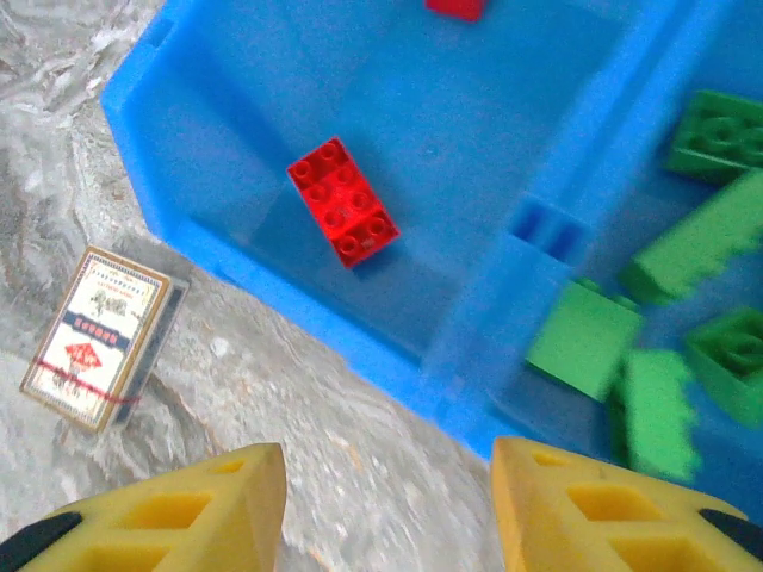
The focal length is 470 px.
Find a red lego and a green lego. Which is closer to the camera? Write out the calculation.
Red lego: at (355, 223), depth ≈ 22.8 cm
Green lego: at (724, 348), depth ≈ 19.4 cm
Depths: 19.4 < 22.8
Closer: green lego
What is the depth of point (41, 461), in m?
0.26
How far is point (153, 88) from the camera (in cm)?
16.3
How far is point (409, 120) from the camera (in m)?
0.26
